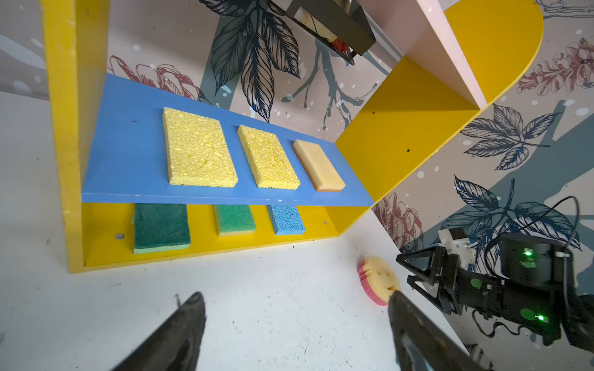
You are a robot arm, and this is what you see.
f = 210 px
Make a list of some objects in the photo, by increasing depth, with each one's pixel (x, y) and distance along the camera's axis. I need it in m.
yellow and blue shelf: [110, 157]; 0.214 m
yellow sponge: [198, 154]; 0.261 m
green sponge: [159, 227]; 0.306 m
yellow sponge: [270, 166]; 0.329 m
green sponge: [231, 220]; 0.382 m
beige sponge: [323, 176]; 0.393 m
blue sponge: [286, 219]; 0.468 m
pink and yellow sponge: [378, 280]; 0.493 m

